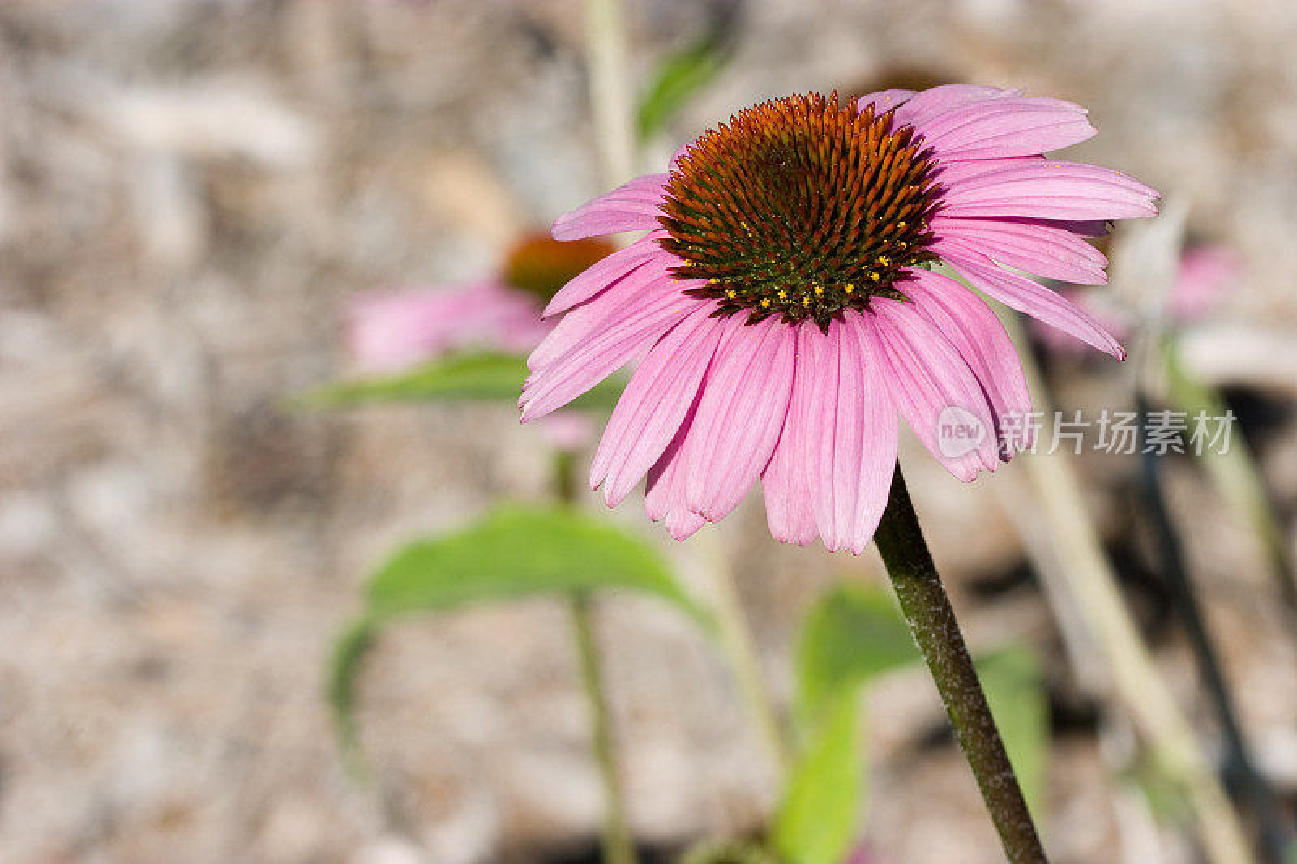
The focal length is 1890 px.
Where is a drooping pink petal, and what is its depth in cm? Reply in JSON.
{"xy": [850, 433], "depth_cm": 21.5}
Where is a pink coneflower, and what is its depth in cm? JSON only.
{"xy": [827, 300], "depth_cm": 23.0}
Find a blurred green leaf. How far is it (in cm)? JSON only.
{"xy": [498, 577], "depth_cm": 36.9}
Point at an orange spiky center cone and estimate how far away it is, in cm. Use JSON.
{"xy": [800, 209], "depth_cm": 24.0}
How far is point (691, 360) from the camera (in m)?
0.227
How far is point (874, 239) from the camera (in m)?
0.233
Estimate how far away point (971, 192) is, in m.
0.234
